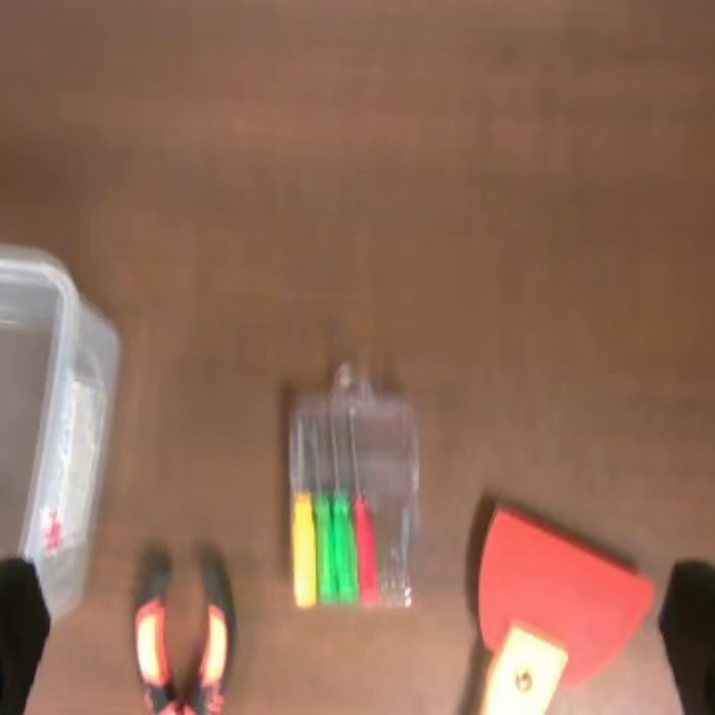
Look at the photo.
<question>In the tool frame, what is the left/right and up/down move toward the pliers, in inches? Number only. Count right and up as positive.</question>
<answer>(-4.3, -8.3)</answer>
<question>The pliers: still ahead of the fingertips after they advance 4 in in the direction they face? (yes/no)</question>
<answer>yes</answer>
